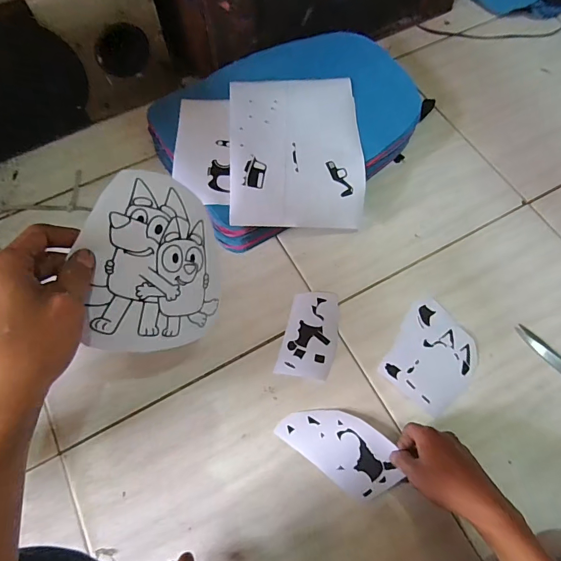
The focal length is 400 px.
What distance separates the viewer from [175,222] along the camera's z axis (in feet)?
1.201

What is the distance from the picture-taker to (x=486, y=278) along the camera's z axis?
1.986 ft

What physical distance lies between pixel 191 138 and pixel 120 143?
17.5cm

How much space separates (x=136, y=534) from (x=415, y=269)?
0.516m

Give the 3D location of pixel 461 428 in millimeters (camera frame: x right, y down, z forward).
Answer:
(239, 194, 529)

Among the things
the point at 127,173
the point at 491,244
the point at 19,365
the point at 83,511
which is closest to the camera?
the point at 19,365

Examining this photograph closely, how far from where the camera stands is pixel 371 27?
0.810 meters

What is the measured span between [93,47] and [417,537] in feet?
2.691

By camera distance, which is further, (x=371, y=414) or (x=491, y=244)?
(x=491, y=244)

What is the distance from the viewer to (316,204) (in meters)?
0.611

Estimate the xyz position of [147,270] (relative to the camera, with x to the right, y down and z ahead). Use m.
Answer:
(-0.116, -0.009, 0.352)

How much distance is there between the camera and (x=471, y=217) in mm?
647

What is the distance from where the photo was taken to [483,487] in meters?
0.395

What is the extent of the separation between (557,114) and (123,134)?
802 mm

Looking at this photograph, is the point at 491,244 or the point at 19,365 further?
the point at 491,244

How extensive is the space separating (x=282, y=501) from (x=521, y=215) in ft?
1.878

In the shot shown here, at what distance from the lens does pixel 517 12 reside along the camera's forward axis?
0.869 m

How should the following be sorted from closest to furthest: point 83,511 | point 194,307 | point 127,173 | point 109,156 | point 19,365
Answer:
point 19,365
point 127,173
point 194,307
point 83,511
point 109,156

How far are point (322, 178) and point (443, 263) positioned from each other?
0.228 metres

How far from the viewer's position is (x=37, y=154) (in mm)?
717

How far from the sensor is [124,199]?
13.28 inches

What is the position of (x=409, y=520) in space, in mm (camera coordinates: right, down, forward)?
(155, 288, 482)
